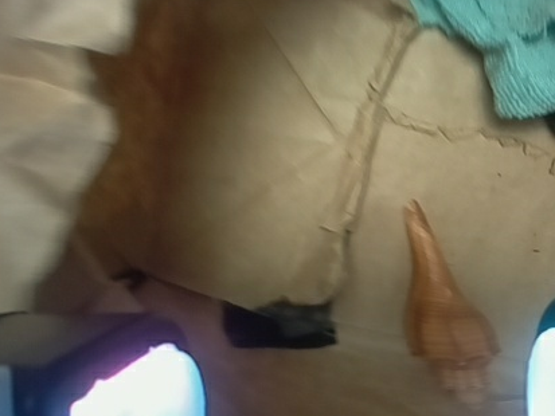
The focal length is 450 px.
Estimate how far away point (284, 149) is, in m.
0.191
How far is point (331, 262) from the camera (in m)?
0.192
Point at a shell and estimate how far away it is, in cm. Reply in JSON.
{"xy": [449, 333], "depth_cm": 16.8}
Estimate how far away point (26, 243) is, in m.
0.083
